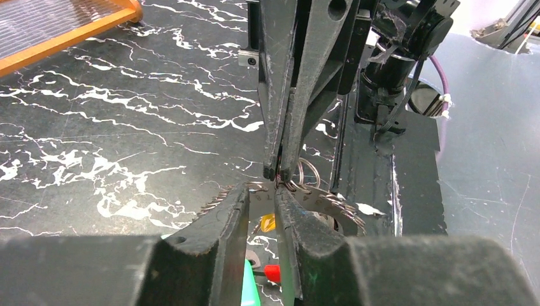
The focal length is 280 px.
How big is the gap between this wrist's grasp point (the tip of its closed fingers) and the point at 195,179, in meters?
0.158

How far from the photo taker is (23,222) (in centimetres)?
24.4

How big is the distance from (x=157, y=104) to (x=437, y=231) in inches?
13.92

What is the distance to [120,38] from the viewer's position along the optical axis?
16.95 inches

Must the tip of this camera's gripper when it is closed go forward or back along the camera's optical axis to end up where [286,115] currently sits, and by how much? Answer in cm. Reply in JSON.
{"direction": "back", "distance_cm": 2.1}

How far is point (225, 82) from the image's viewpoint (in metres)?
0.393

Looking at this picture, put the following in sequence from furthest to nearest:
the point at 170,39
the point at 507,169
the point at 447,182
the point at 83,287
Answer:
the point at 170,39
the point at 507,169
the point at 447,182
the point at 83,287

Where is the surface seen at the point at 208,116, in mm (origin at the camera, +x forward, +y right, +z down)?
(347, -71, -49)

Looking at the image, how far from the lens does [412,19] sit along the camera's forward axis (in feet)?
1.018

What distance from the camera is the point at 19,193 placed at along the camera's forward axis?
259mm

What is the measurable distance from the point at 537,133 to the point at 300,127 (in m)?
0.472

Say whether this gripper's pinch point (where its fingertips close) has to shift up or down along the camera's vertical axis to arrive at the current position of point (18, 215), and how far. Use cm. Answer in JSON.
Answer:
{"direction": "down", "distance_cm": 3.7}

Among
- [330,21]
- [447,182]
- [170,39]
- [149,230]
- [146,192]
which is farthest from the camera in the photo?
[170,39]

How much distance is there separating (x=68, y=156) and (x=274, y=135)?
269mm

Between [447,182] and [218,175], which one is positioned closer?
[218,175]

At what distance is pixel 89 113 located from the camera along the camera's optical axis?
1.084ft

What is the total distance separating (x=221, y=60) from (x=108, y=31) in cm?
19.4

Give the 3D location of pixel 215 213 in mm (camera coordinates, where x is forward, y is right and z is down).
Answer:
(99, -18, 21)

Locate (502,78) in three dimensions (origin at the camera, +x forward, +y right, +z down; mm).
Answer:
(486, 424, -138)

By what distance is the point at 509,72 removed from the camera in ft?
1.637

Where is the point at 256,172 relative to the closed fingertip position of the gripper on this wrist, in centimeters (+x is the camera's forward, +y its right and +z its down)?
(15.5, -0.6, 0.1)

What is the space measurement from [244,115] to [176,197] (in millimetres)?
139

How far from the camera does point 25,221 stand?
0.800 ft

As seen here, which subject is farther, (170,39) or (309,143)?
(170,39)

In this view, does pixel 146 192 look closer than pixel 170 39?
Yes

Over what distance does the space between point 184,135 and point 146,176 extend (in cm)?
6.7

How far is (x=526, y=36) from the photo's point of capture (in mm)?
532
